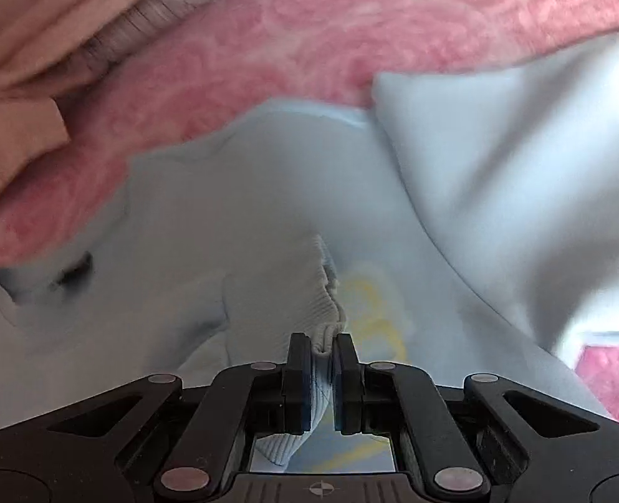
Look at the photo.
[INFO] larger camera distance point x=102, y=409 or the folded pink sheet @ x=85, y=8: The folded pink sheet @ x=85, y=8
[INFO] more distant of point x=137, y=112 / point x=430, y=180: Point x=137, y=112
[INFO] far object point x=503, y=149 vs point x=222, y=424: Point x=503, y=149
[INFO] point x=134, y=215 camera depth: 30.9cm
